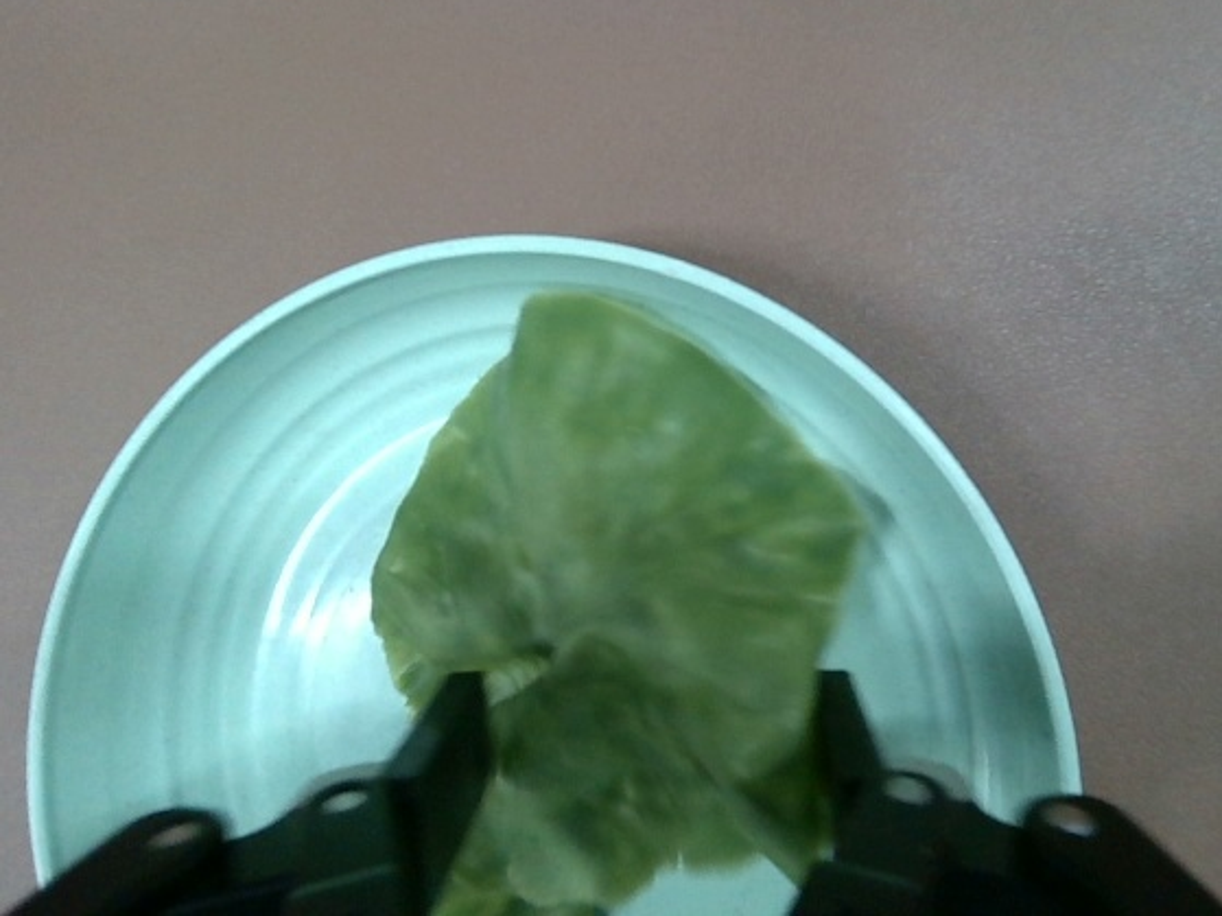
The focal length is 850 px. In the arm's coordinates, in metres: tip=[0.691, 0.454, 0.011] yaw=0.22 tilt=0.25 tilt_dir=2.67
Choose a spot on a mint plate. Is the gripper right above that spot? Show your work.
Mint plate: pixel (195, 545)
Where the gripper would land: (648, 702)
Offset right in the image ≈ -0.096 m
Offset up in the image ≈ 0.031 m
Image right, in the arm's axes = (cos(yaw), sin(yaw)) = (cos(0.22), sin(0.22)) = (0.976, 0.218)
Image up, in the arm's axes = (-sin(yaw), cos(yaw)) = (-0.218, 0.976)
Move = offset right × image right + offset up × image up = -0.096 × (0.976, 0.218) + 0.031 × (-0.218, 0.976) = (-0.100, 0.009) m
Goal = tip + move = (0.691, 0.454) + (-0.100, 0.009) = (0.591, 0.463) m
Distance to move = √((-0.100)² + 0.009²) = 0.100 m
Lined up (within 0.02 m)? 0.100 ≥ 0.02, so no
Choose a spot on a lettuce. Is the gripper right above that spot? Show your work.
Lettuce: pixel (621, 591)
Where the gripper would land: (648, 702)
Offset right in the image ≈ -0.001 m
Offset up in the image ≈ 0.025 m
Image right, in the arm's axes = (cos(yaw), sin(yaw)) = (cos(0.22), sin(0.22)) = (0.976, 0.218)
Image up, in the arm's axes = (-sin(yaw), cos(yaw)) = (-0.218, 0.976)
Move = offset right × image right + offset up × image up = -0.001 × (0.976, 0.218) + 0.025 × (-0.218, 0.976) = (-0.006, 0.024) m
Goal = tip + move = (0.691, 0.454) + (-0.006, 0.024) = (0.685, 0.478) m
Distance to move = √((-0.006)² + 0.024²) = 0.025 m
Lined up (within 0.02 m)? 0.025 ≥ 0.02, so no
